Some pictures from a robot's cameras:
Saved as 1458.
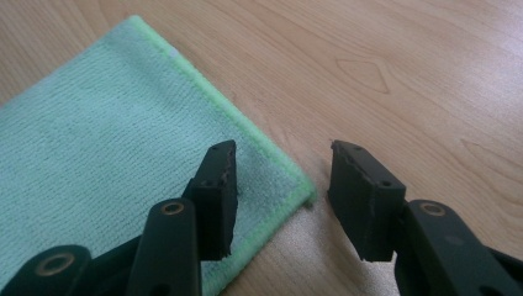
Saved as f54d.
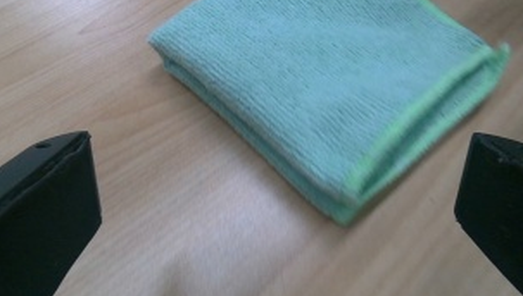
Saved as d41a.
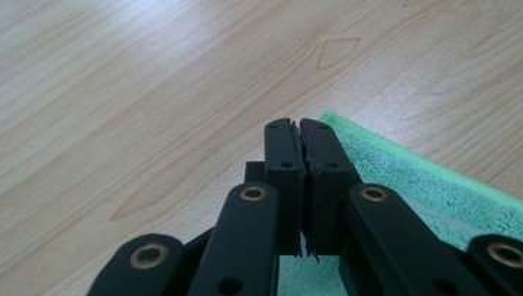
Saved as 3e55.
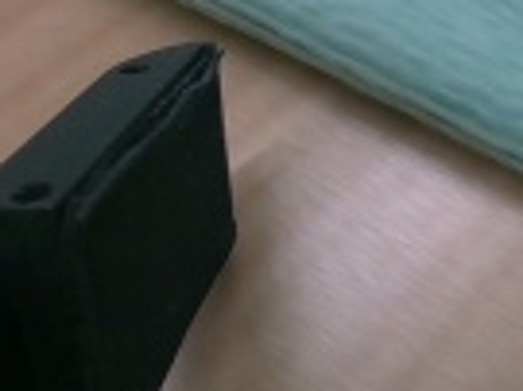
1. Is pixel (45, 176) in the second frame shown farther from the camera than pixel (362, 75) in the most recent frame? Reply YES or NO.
NO
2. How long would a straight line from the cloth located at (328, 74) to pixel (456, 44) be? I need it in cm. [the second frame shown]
6.7 cm
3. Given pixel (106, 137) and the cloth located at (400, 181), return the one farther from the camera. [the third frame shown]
pixel (106, 137)
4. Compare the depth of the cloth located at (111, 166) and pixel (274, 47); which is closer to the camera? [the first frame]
the cloth located at (111, 166)
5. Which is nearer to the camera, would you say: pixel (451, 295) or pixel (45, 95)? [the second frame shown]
pixel (451, 295)
